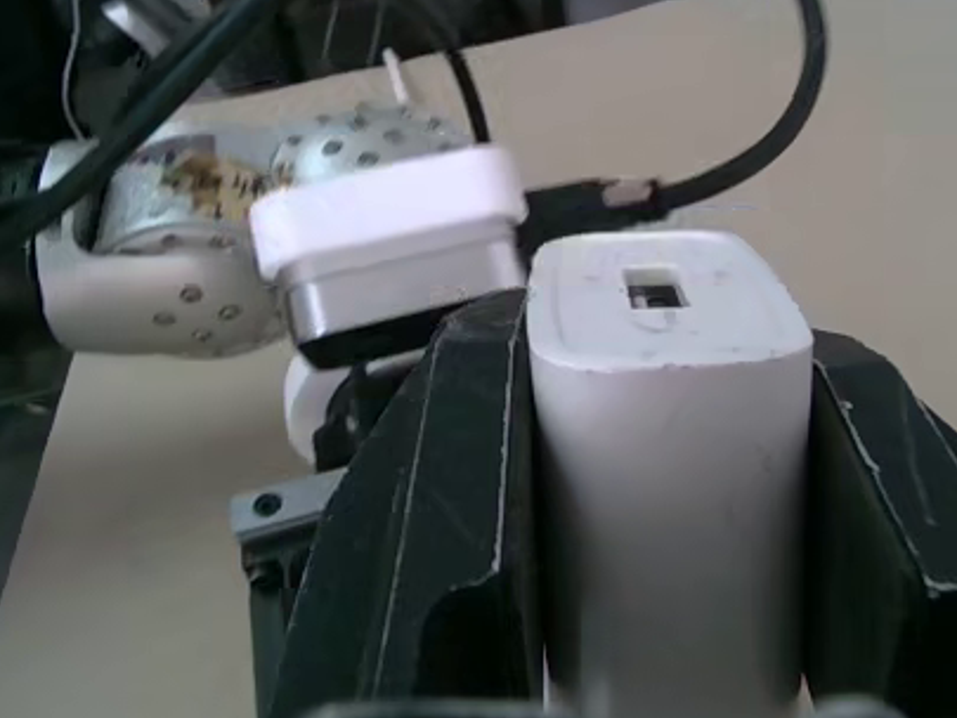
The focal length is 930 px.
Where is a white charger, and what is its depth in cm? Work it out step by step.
Position in the image: (665, 461)
Endpoints: (546, 509), (804, 505)
Size in the image = sqrt((804 - 546)**2 + (509 - 505)**2) = 258 px
True size ~ 2.0 cm
Depth = focal length * true size / size in the image = 930 * 2.0 / 258 = 7.2 cm
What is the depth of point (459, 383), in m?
0.074
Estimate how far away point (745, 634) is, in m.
0.074
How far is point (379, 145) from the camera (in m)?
0.259
